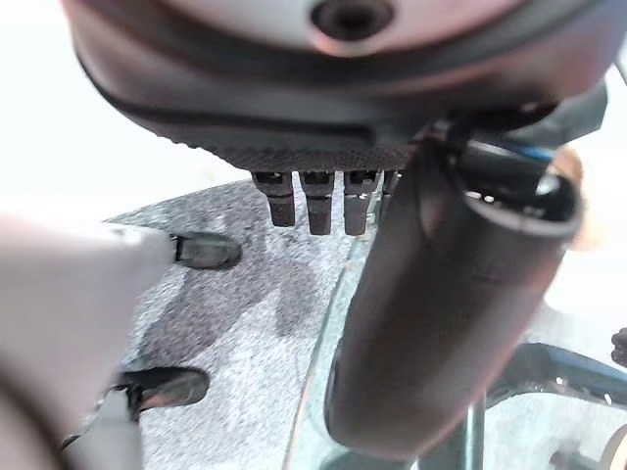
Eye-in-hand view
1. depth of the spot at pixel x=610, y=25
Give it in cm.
4.4 centimeters.
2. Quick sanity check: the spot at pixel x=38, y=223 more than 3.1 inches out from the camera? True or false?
True.
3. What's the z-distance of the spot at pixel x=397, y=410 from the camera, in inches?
3.5 inches.
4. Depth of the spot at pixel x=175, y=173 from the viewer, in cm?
57.8 centimeters.
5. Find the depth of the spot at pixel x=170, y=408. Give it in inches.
22.7 inches.
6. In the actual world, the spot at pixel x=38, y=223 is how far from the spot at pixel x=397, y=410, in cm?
19.9 centimeters.
